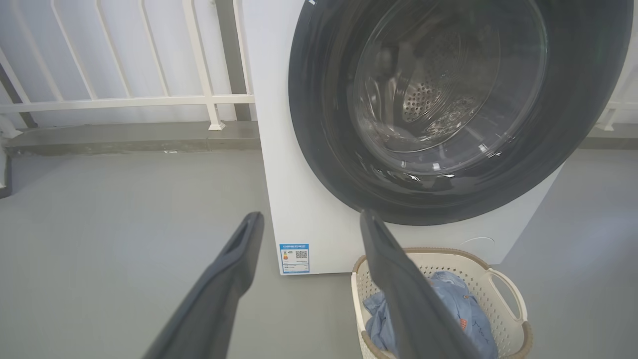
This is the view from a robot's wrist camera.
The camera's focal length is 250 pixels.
### Given the white railing located at column 124, row 100 and the door located at column 449, row 100, return the one closer to the camera.
the door

### Depth-wise, the spot at column 272, row 75 or the spot at column 383, row 327: which comes first?
the spot at column 272, row 75

### Depth reading at the spot at column 85, row 120, in centimeters?
113.9 cm

### Which is the closer of the two, the spot at column 316, row 98 or the spot at column 587, row 217?
the spot at column 316, row 98

